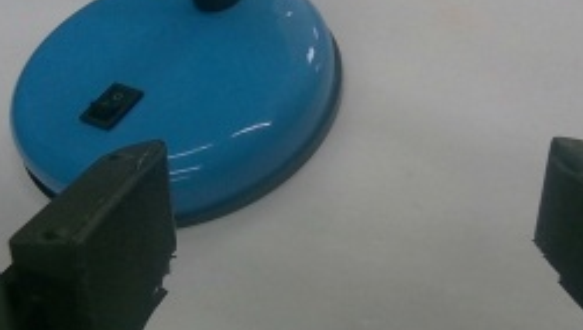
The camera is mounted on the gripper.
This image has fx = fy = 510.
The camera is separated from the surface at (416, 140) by 20 cm.
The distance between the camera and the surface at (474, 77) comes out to 21 cm.
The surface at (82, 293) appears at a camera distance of 7 cm.
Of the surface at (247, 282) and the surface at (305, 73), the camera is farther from the surface at (305, 73).
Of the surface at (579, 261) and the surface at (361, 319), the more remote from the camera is the surface at (361, 319).
